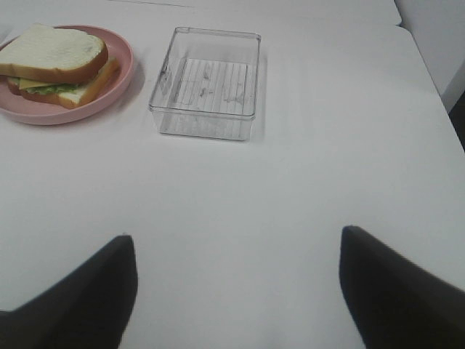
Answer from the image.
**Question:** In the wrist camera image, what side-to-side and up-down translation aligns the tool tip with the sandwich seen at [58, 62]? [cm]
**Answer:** Left: 21.5 centimetres; up: 2.3 centimetres

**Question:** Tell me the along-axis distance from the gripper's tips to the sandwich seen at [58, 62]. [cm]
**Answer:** 38.7 centimetres

